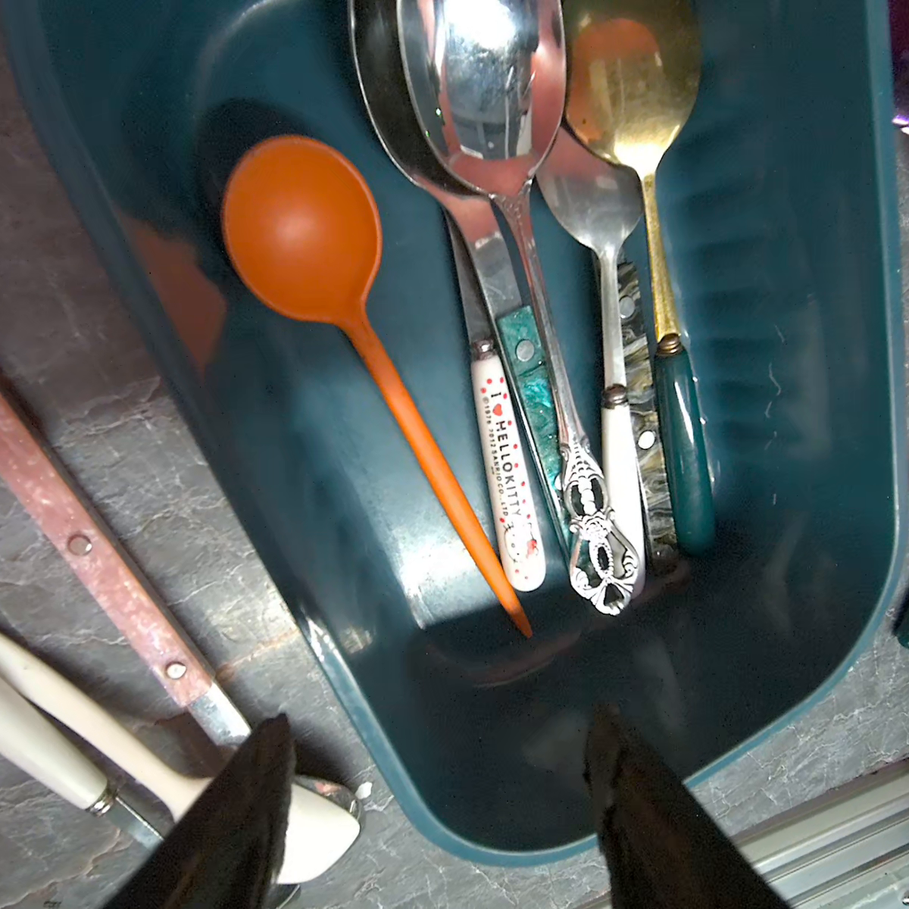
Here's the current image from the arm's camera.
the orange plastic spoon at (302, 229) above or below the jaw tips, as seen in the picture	above
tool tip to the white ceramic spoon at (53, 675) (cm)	13.4
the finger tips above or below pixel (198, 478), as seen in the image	below
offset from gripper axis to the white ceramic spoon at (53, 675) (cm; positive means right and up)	-11.9, -3.9
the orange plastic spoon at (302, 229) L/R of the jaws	left
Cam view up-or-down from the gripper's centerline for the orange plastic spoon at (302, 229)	up
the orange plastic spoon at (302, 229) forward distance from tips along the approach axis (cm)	8.3
